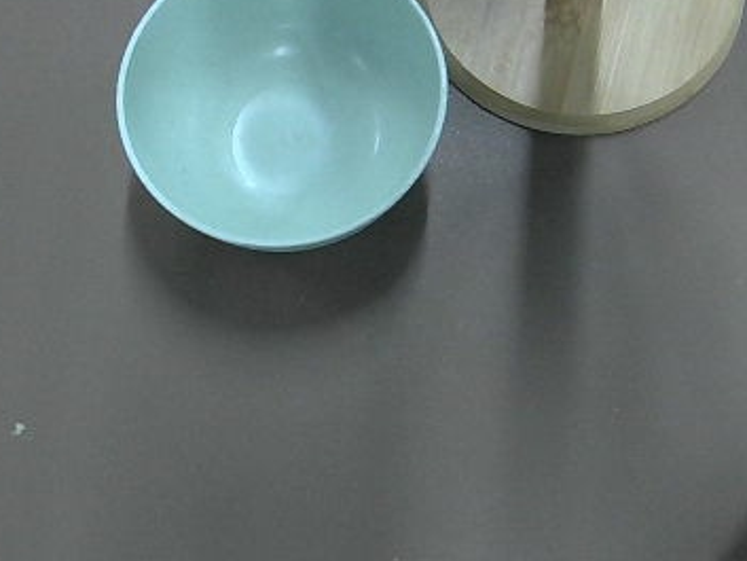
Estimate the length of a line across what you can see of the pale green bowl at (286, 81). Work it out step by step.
Physical span: about 13.2 cm
Opposite edges: (117, 96), (445, 96)
Apparent span = 445 - 117 = 328 px
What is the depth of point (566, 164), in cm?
43.6
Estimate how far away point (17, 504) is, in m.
0.412
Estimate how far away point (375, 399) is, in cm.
41.4
